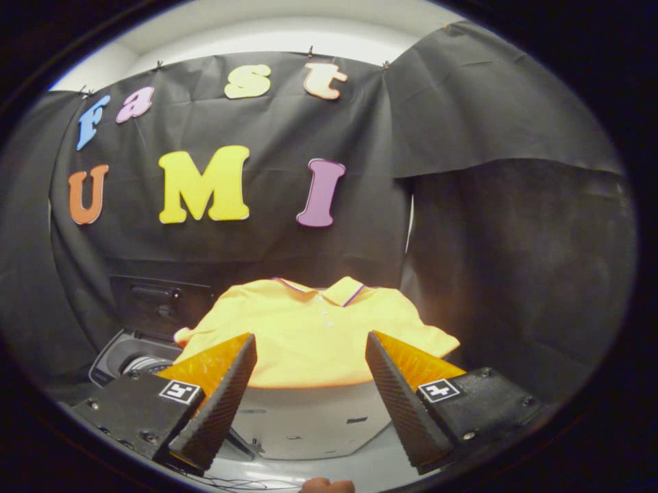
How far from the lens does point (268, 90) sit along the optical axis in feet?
2.098

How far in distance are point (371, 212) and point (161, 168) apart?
0.849 metres

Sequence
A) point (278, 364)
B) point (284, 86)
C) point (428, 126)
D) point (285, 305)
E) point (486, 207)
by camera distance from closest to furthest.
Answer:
point (278, 364)
point (285, 305)
point (486, 207)
point (428, 126)
point (284, 86)

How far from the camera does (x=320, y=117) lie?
2.379 feet

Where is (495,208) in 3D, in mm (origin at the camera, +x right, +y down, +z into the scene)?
(423, -110, 427)

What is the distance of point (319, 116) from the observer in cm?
72.3

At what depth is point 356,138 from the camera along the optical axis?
77.6 centimetres

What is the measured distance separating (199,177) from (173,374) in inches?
31.73

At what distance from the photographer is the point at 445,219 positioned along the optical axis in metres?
0.620

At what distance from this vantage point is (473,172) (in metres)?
0.475

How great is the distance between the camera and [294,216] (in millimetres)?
799

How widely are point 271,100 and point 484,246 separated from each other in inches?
36.50

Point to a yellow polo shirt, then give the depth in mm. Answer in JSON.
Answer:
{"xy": [314, 332], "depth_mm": 293}

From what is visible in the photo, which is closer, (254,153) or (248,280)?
(254,153)

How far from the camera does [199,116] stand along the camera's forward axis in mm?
600

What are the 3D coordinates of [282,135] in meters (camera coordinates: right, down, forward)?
(-0.163, -0.471, 0.708)

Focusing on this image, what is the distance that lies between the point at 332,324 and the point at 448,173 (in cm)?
59.5

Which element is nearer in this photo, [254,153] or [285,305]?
[285,305]
